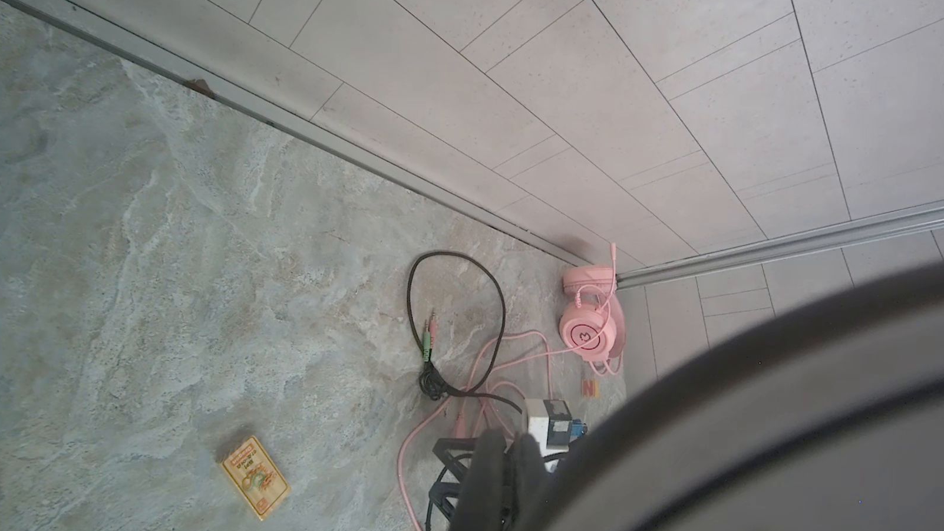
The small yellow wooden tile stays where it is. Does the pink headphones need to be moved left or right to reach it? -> left
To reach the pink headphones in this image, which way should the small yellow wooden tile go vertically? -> up
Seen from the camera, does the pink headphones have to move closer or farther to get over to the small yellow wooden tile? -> closer
